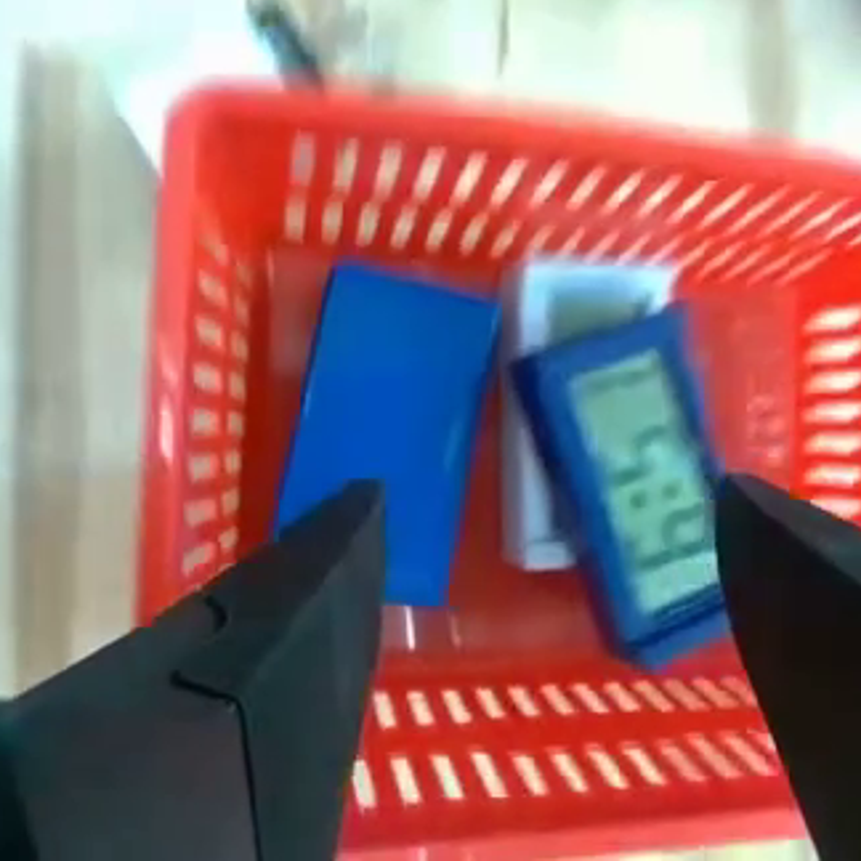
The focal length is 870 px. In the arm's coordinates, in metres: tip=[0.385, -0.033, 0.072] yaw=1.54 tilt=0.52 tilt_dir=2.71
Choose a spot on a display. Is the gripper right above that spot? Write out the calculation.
Display: pixel (631, 477)
Going straight down, the gripper lands at: (471, 506)
Error right in the picture ≈ 0.029 m
Error up in the picture ≈ 0.006 m
Picture right, in the arm's axes = (cos(yaw), sin(yaw)) = (cos(1.54), sin(1.54)) = (0.031, 1.000)
Picture up, in the arm's axes = (-sin(yaw), cos(yaw)) = (-1.000, 0.031)
Move = error right × picture right + error up × picture up = 0.029 × (0.031, 1.000) + 0.006 × (-1.000, 0.031) = (-0.005, 0.029) m
New position = tip + move = (0.385, -0.033) + (-0.005, 0.029) = (0.380, -0.004) m
Length of the move = √((-0.005)² + 0.029²) = 0.029 m
Lined up (within 0.02 m)? 0.029 ≥ 0.02, so no
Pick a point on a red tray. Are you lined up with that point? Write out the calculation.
Red tray: pixel (599, 158)
Going straight down, the gripper lands at: (471, 506)
Error right in the picture ≈ 0.014 m
Error up in the picture ≈ 0.058 m
Picture right, in the arm's axes = (cos(yaw), sin(yaw)) = (cos(1.54), sin(1.54)) = (0.031, 1.000)
Picture up, in the arm's axes = (-sin(yaw), cos(yaw)) = (-1.000, 0.031)
Move = error right × picture right + error up × picture up = 0.014 × (0.031, 1.000) + 0.058 × (-1.000, 0.031) = (-0.058, 0.016) m
New position = tip + move = (0.385, -0.033) + (-0.058, 0.016) = (0.327, -0.017) m
Length of the move = √((-0.058)² + 0.016²) = 0.060 m
Lined up (within 0.02 m)? 0.060 ≥ 0.02, so no
